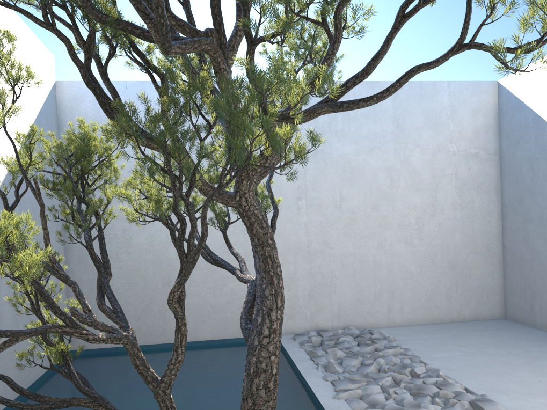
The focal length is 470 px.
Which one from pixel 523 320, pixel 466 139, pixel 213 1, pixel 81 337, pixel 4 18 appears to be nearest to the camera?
pixel 213 1

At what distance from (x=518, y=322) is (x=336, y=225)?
90.2 inches

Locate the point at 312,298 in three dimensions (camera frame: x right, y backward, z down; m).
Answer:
(0.43, -5.16, 1.03)

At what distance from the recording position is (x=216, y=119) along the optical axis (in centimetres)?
166

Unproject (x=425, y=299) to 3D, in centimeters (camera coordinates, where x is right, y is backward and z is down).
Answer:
(174, -534, 107)

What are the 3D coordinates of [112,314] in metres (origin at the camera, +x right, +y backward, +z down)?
(-0.76, -2.22, 0.52)

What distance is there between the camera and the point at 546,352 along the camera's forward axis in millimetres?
4009

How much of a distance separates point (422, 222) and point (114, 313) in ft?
13.2

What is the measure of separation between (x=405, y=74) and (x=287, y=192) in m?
3.70

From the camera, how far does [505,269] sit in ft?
17.9

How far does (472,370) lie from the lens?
3.62 metres

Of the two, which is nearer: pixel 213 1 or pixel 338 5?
pixel 338 5

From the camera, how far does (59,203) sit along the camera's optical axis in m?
4.77

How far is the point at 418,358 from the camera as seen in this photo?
397 centimetres

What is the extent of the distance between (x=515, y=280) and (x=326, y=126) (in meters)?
2.73

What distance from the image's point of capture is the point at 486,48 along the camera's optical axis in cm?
139

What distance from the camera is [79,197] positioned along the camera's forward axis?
97.2 inches

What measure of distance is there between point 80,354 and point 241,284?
1804 mm

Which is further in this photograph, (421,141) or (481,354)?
(421,141)

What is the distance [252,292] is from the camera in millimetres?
2284

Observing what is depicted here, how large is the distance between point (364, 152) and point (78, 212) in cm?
360

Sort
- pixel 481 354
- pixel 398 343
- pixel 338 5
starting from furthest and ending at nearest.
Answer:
pixel 398 343, pixel 481 354, pixel 338 5
